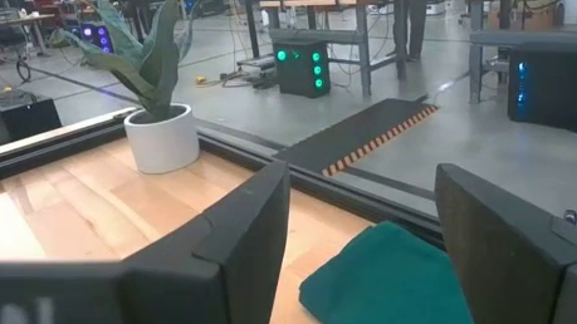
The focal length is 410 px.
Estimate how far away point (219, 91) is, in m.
4.47
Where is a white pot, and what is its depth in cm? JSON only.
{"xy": [165, 143], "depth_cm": 57.2}
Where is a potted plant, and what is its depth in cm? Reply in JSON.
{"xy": [142, 63], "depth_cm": 53.2}
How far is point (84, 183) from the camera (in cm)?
57.2
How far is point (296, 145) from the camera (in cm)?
285.4
